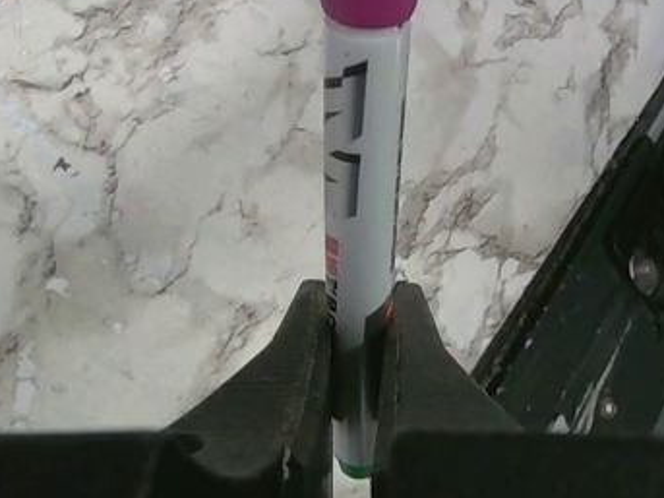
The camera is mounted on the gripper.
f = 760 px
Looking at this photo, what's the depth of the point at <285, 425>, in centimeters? The camera is 8.3 cm from the point at <285, 425>.
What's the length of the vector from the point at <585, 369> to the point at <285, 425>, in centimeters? Looks like 41.4 cm.
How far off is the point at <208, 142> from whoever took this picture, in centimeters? Maybe 34.1 cm.
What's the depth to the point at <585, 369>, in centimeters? I'd estimate 46.0 cm.
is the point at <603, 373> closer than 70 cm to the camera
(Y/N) Y
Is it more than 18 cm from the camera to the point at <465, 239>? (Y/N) Y
